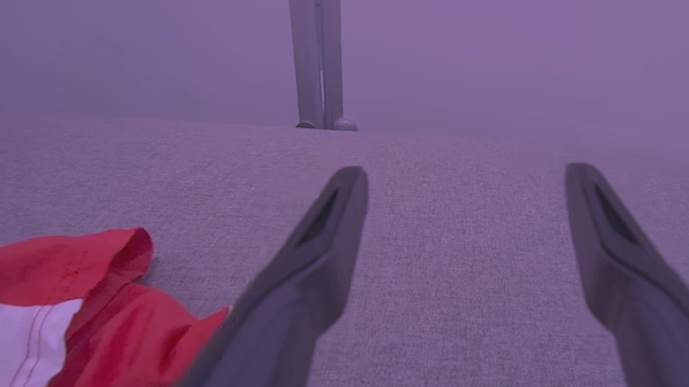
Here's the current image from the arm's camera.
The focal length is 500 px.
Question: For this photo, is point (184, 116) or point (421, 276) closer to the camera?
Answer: Point (421, 276).

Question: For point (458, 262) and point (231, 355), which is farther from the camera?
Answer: Point (458, 262).

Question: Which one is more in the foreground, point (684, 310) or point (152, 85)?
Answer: Point (684, 310).

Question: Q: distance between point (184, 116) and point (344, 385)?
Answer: About 65.1 cm.

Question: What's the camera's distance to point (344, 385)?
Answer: About 24.9 cm.

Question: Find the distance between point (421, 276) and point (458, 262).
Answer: About 2.8 cm.

